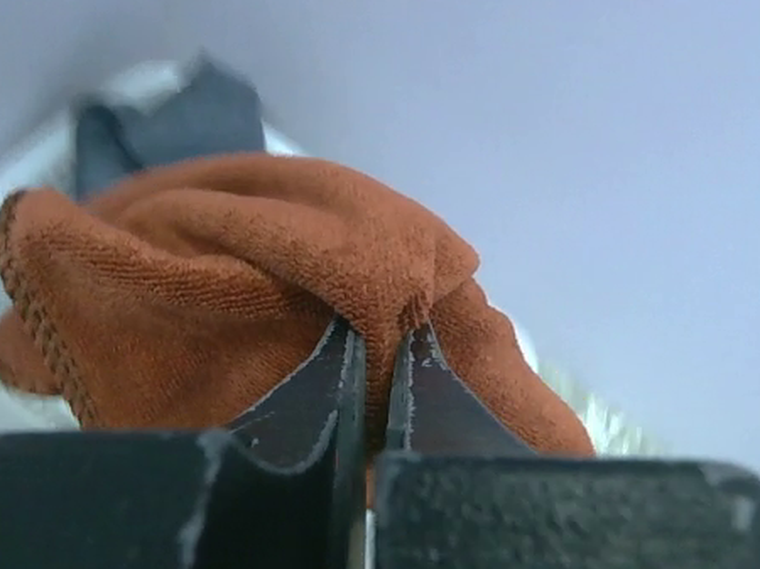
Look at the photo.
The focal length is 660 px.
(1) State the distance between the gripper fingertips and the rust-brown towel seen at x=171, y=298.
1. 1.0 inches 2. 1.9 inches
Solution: 2
